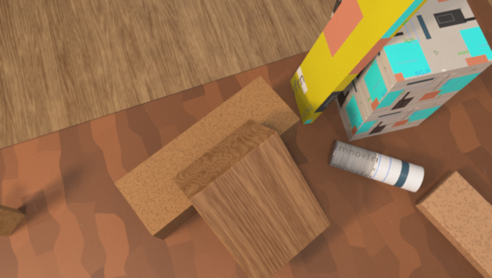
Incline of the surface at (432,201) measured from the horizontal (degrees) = 0
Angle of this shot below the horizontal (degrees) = 72
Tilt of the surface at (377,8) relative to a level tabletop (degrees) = 77
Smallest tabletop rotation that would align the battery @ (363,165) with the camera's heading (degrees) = 72
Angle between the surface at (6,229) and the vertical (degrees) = 0
